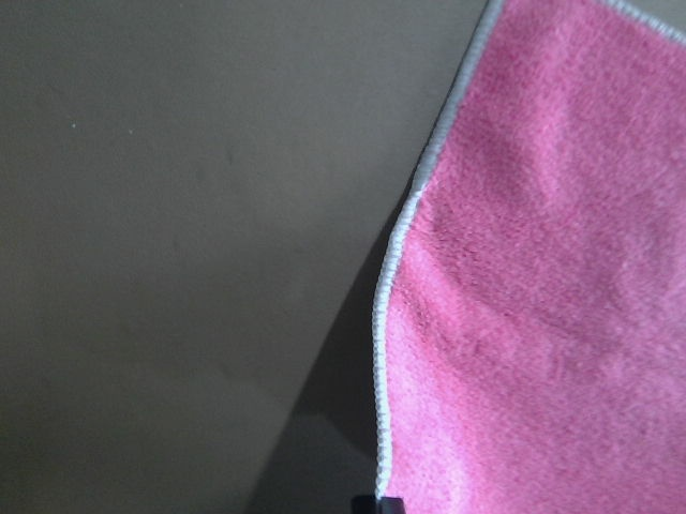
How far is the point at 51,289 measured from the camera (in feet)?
0.615

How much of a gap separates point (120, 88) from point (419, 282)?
0.447 ft

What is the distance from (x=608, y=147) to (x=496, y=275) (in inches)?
2.91

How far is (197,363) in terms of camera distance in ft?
0.639

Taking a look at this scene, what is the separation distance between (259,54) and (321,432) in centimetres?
15.1

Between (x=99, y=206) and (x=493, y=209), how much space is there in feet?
0.503

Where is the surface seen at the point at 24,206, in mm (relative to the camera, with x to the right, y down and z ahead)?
(-119, -20, 185)

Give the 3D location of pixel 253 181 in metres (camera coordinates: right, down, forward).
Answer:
(-0.035, -0.031, 0.195)

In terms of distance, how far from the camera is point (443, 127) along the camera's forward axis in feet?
0.658

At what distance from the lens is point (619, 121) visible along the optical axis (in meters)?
0.210

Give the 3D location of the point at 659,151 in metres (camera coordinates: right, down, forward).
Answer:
(0.135, -0.046, 0.212)

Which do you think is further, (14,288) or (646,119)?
(646,119)

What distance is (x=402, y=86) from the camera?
0.200 m

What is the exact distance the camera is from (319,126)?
0.646 feet

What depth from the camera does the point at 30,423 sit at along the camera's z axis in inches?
7.42

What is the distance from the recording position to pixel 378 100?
0.653ft

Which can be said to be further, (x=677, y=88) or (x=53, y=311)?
(x=677, y=88)

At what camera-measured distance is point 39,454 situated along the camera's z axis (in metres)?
0.189

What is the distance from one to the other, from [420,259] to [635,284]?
3.70 inches

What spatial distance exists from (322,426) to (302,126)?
12.0 cm
